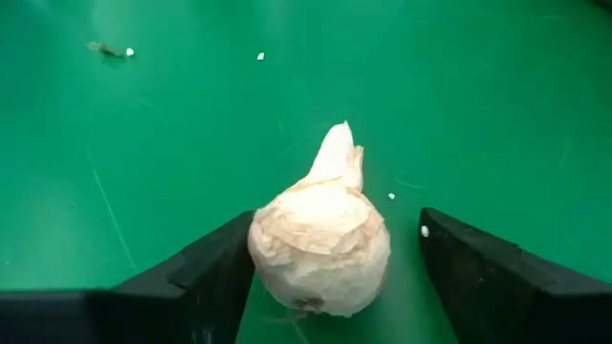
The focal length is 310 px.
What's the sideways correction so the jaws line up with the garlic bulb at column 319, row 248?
Roughly 0.7 cm left for the garlic bulb.

